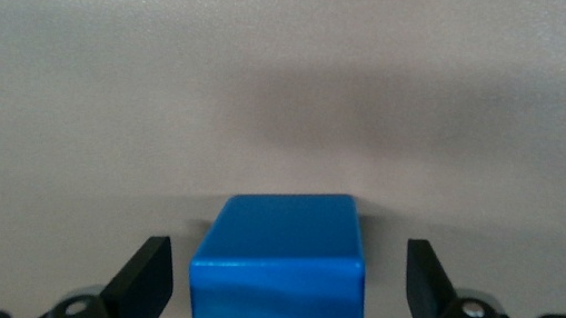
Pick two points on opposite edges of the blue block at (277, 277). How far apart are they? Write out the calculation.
Actual size ≈ 4.7 cm
Edges: (190, 277), (364, 277)
Apparent size = 364 − 190 = 174 px
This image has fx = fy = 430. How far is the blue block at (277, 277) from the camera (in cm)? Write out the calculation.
Distance from the camera = focal length × actual size ÷ apparent size = 430 × 4.7 ÷ 174 = 11.6 cm
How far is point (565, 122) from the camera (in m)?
0.155
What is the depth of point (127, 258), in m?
0.165
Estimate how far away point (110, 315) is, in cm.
11.3
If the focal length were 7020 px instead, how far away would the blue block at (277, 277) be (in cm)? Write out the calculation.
Distance from the camera = focal length × actual size ÷ apparent size = 7020 × 4.7 ÷ 174 = 189.6 cm
